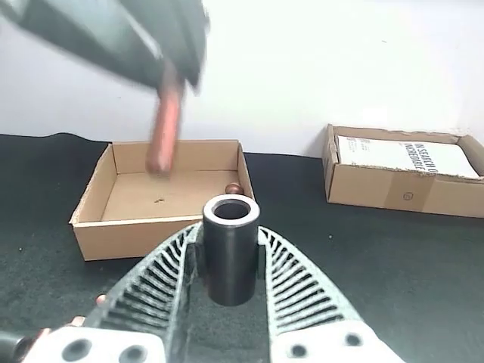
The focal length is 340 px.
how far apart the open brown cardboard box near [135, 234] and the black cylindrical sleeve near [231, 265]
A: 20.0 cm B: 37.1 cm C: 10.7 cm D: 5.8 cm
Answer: A
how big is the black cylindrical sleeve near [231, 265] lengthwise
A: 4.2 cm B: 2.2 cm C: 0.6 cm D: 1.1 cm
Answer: A
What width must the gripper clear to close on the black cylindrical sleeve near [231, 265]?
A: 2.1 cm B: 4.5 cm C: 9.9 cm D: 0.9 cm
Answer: A
